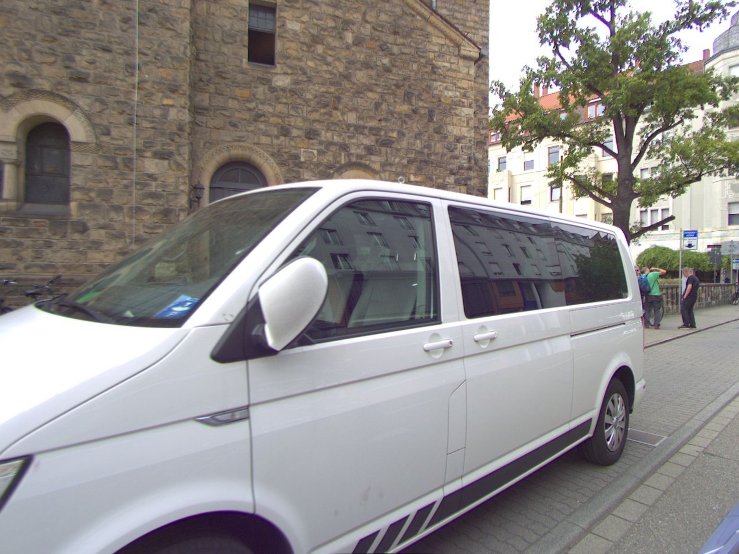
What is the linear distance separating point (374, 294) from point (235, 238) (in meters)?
1.09

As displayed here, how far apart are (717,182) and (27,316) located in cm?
4522

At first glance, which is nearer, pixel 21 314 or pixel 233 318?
pixel 21 314

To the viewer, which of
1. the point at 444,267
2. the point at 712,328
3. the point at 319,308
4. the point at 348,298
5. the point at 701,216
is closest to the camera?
the point at 444,267

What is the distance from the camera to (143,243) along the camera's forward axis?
2.84m

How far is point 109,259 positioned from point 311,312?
1217 mm

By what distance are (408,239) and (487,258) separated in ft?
1.37

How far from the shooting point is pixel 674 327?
40.2ft

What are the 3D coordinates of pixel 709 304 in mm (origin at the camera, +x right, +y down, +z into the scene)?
(15908, 1248, 20806)

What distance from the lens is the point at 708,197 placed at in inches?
1415

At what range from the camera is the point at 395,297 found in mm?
2506

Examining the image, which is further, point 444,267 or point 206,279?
point 444,267

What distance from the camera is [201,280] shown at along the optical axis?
62.3 inches

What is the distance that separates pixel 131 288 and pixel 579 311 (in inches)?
106

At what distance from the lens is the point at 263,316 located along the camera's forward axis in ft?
11.1

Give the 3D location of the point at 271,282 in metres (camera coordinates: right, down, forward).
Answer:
(-0.70, 0.04, 3.35)

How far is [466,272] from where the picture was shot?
91.6 inches

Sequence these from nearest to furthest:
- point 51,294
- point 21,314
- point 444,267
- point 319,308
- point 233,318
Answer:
point 21,314 → point 51,294 → point 444,267 → point 319,308 → point 233,318

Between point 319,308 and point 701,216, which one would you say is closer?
point 319,308

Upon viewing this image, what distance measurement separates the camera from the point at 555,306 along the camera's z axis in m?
2.87

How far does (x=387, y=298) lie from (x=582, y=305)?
151 cm

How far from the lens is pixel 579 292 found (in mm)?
3165

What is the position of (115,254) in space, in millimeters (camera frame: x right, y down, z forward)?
(-1490, -127, 2762)
